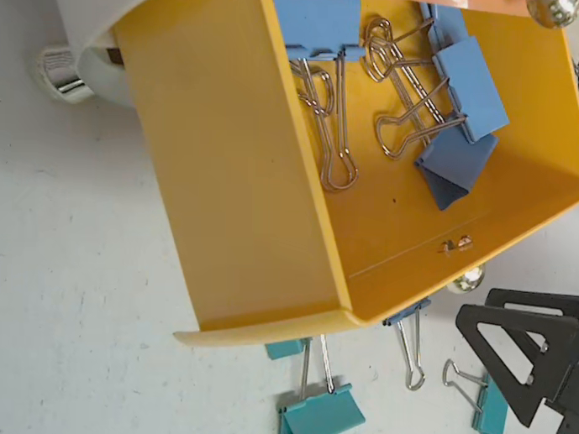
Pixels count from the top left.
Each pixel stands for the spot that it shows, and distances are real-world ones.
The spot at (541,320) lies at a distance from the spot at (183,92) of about 25 centimetres.
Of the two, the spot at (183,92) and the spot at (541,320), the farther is the spot at (541,320).
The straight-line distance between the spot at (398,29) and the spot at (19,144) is 19 centimetres.
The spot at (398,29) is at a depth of 31 centimetres.
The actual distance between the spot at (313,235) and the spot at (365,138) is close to 14 centimetres.
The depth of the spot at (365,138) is 29 centimetres.
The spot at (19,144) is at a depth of 30 centimetres.
